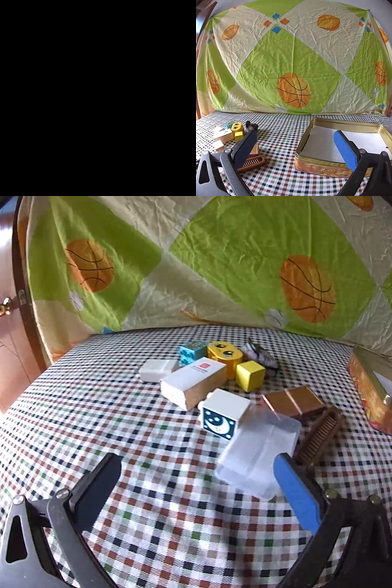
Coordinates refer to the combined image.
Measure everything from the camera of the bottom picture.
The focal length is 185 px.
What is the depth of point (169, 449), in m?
0.168
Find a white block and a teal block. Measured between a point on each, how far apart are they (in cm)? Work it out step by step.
White block: pixel (157, 370), depth ≈ 24.1 cm
Teal block: pixel (192, 351), depth ≈ 26.1 cm
Offset in the image plane ≈ 5.5 cm
Depth offset = 26.1 - 24.1 = 2.0 cm
Total distance = sqrt(offset in the image plane^2 + depth offset^2) = sqrt(5.5^2 + 2.0^2) = 5.9 cm
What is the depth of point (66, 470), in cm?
14.4
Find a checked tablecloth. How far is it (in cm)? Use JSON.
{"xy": [87, 413], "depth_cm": 20.9}
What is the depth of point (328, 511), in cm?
5.1
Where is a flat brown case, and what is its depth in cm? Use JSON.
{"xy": [293, 402], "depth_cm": 18.6}
